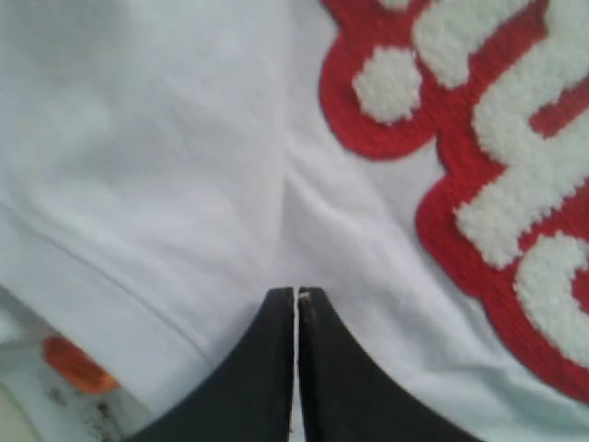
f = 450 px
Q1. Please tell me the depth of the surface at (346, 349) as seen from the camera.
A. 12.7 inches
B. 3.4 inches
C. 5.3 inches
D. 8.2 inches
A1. B.

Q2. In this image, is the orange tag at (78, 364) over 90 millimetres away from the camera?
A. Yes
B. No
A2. A.

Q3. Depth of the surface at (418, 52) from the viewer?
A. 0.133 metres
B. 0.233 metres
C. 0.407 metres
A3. A.

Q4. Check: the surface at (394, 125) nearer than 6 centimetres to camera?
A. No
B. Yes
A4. A.

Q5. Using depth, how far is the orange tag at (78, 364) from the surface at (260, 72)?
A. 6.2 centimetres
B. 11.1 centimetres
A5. B.

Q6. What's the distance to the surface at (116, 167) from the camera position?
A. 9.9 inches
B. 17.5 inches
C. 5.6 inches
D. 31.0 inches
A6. C.

